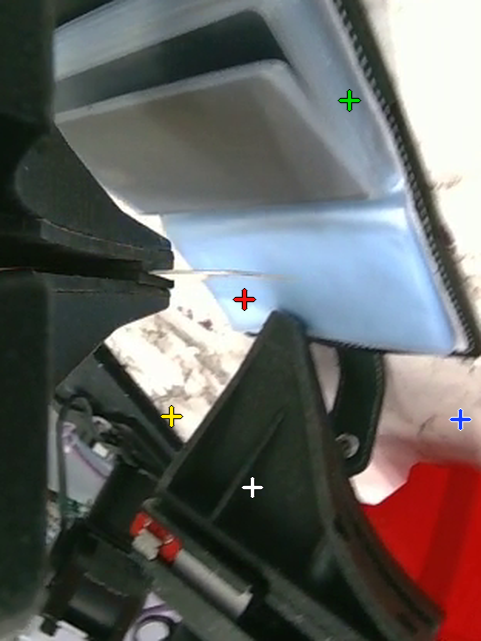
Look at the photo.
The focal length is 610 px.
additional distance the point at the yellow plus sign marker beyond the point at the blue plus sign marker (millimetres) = 167
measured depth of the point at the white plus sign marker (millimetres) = 216
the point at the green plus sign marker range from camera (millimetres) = 140
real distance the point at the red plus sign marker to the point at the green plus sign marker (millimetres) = 110
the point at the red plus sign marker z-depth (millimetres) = 238
